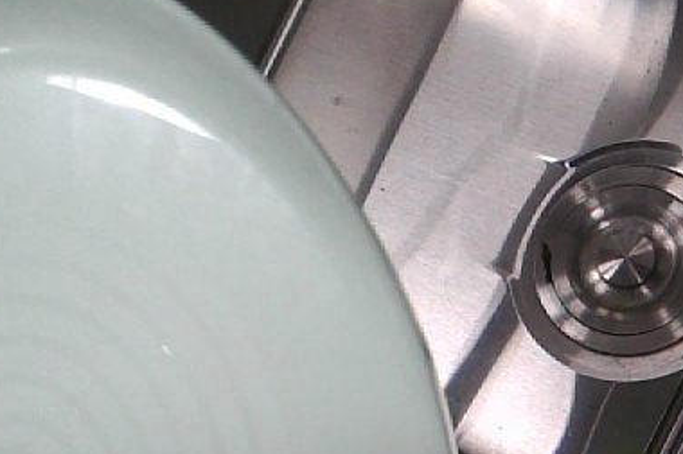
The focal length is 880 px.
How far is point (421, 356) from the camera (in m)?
0.13
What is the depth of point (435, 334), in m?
0.53
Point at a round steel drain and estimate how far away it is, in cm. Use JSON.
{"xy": [626, 252], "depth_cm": 50.1}
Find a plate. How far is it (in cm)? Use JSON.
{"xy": [169, 427], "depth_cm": 14.3}
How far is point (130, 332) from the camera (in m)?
0.14
